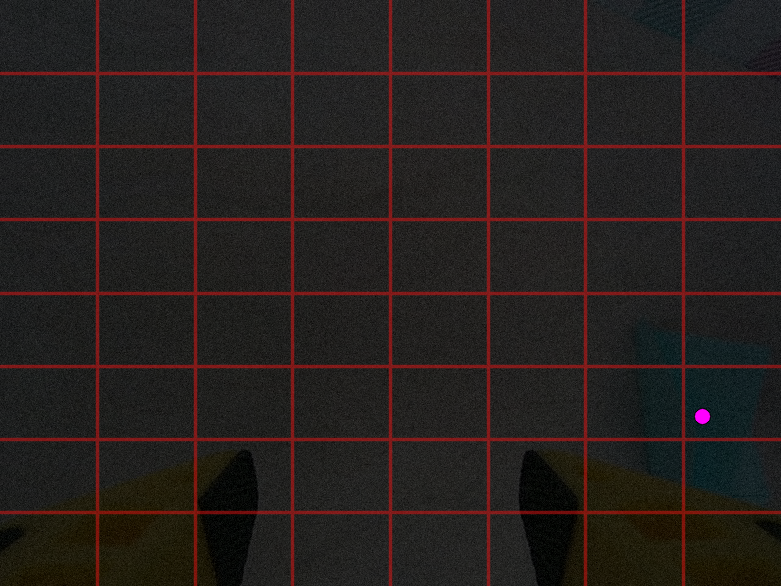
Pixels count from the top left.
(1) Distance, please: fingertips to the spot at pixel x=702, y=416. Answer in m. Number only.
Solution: 0.304
